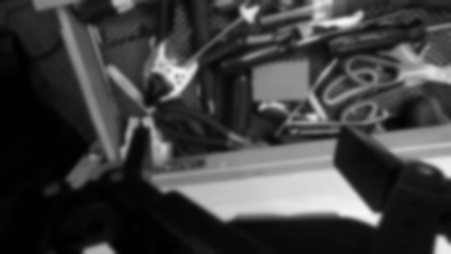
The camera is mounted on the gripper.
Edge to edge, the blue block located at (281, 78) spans 6.4 centimetres.
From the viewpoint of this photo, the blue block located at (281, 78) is 37.9 centimetres away.
